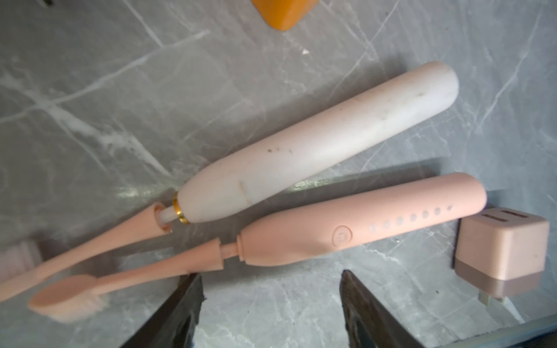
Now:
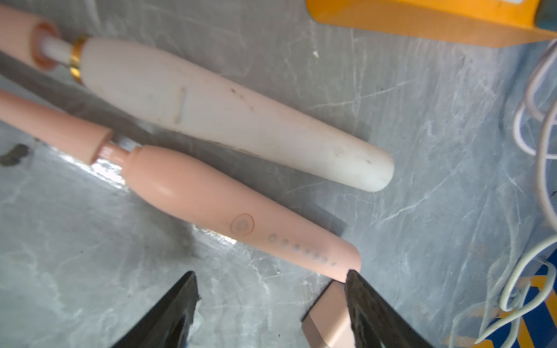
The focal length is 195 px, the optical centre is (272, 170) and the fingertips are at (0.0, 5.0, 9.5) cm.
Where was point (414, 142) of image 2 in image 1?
[463, 21]
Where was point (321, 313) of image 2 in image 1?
[469, 250]
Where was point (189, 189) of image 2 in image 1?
[287, 237]
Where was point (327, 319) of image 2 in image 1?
[481, 253]
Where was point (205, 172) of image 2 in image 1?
[289, 218]
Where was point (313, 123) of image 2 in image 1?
[343, 111]
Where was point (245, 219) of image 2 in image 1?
[340, 231]
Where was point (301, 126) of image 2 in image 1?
[335, 125]
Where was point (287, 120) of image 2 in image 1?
[322, 130]
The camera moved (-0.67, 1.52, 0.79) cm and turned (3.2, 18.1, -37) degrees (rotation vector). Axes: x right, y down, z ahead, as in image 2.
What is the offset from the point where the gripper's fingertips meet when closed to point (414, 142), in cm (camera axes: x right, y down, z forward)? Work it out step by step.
In image 1: (463, 21)
Lens distortion: small, but non-square pixels can throw off triangulation
Estimated depth ≈ 13.9 cm
Right of the camera = (x - centre x) · depth / focal length = (414 - 272) · 13.9 / 195 = 10.1 cm
Down from the camera = (y - centre y) · depth / focal length = (142 - 170) · 13.9 / 195 = -2.0 cm
Offset = (right, down, depth) - fingertips = (10.1, -2.0, 13.9) - (0.0, 5.0, 9.5) = (10.1, -7.0, 4.4) cm
If I closed now, would that point be between the fingertips? no
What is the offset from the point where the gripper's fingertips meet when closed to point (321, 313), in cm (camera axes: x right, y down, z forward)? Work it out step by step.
In image 1: (469, 250)
Lens distortion: small, but non-square pixels can throw off triangulation
Estimated depth ≈ 14.5 cm
Right of the camera ≈ 3.6 cm
Down from the camera ≈ 9.9 cm
Offset = (right, down, depth) - fingertips = (3.6, 9.9, 14.5) - (0.0, 5.0, 9.5) = (3.6, 4.9, 5.0) cm
If I closed now, would that point be between the fingertips? no
